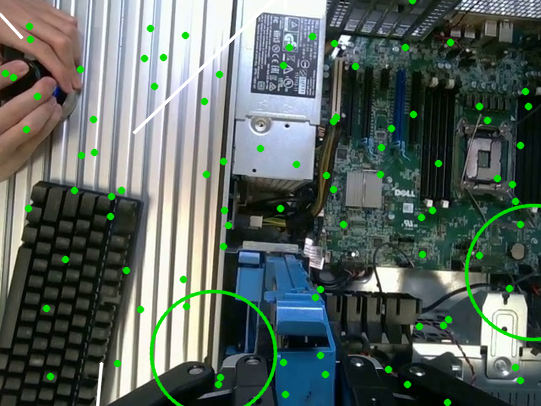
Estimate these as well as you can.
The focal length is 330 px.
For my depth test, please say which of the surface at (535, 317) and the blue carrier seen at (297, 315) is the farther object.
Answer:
surface at (535, 317)
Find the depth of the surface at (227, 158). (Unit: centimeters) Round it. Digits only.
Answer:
25
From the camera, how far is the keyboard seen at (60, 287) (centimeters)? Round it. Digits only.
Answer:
37
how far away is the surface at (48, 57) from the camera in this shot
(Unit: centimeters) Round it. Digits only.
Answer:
35
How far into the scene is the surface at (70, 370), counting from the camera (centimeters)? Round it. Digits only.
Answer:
36
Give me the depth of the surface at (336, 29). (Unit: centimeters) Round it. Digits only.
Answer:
40
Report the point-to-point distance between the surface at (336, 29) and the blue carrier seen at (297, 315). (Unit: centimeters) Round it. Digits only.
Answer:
38
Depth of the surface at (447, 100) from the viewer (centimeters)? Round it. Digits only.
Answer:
41
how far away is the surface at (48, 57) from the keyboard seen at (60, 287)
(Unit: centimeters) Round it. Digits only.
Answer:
25
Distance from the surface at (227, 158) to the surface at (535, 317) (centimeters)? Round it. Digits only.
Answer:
44
